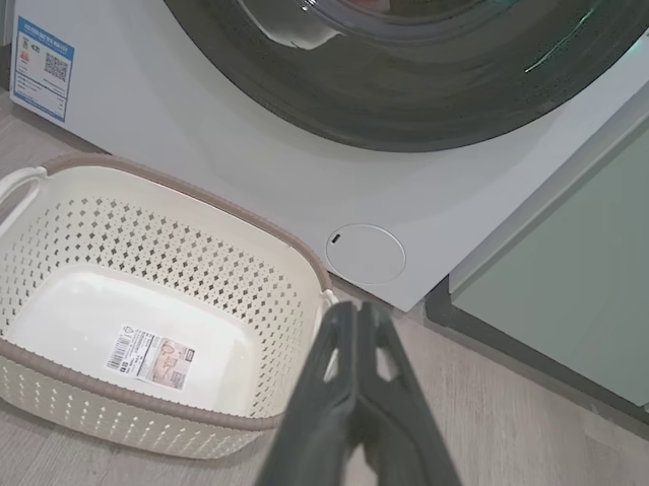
how much further is the spot at (x=609, y=300) than the spot at (x=513, y=70) from the cam
Use a full sentence. The depth gap between the spot at (x=513, y=70) and the farther spot at (x=609, y=300) is 20.5 centimetres.
Tell me if the spot at (x=469, y=28) is farther away than the spot at (x=100, y=401). yes
what is the distance from camera to the spot at (x=321, y=77) minus the distance to the spot at (x=561, y=29)
Use a full sentence. The difference in camera distance, the spot at (x=321, y=77) minus the spot at (x=561, y=29), is 9.0 centimetres.
what is distance of the spot at (x=384, y=283) to the camera
Use a full sentence. From the viewpoint of this photo, the spot at (x=384, y=283) is 72.8 centimetres away.
Please determine how far apart the spot at (x=513, y=70) and the spot at (x=384, y=283) are. Reply in plain English. Straight-line distance, the spot at (x=513, y=70) to the spot at (x=384, y=283): 36.2 centimetres.
Any idea how far the spot at (x=609, y=300) is from the spot at (x=321, y=77)? Use a full sentence. The distance from the spot at (x=609, y=300) to the spot at (x=321, y=77) is 49.2 centimetres.
